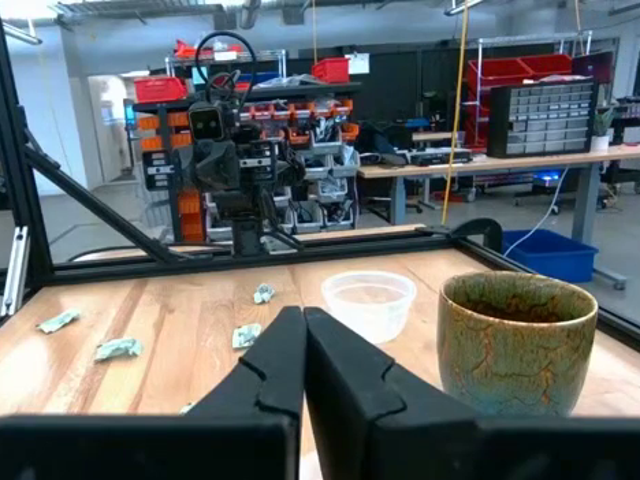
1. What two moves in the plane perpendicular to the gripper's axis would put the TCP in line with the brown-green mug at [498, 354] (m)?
Move 0.147m to the right and 0.110m down.
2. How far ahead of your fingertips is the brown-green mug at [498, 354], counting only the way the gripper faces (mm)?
Approx. 151mm.
